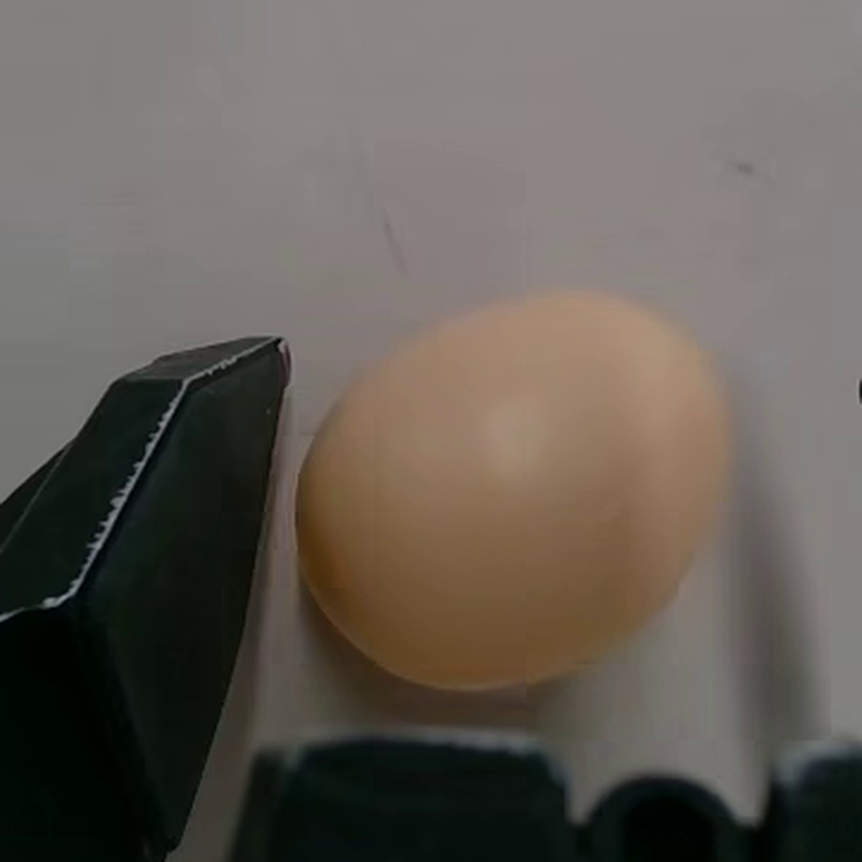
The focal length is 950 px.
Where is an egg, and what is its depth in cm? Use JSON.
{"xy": [515, 482], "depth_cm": 8.6}
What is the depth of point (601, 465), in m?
0.090
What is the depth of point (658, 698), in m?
0.110
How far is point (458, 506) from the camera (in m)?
0.086
